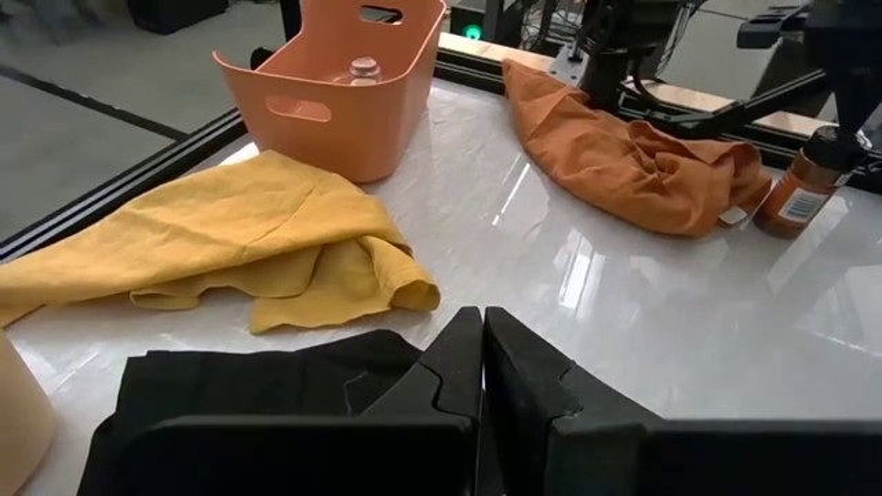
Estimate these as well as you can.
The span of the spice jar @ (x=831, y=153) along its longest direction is 111 millimeters.
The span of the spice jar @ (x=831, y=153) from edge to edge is 45 millimeters.
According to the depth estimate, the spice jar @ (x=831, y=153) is 392 millimeters from the camera.
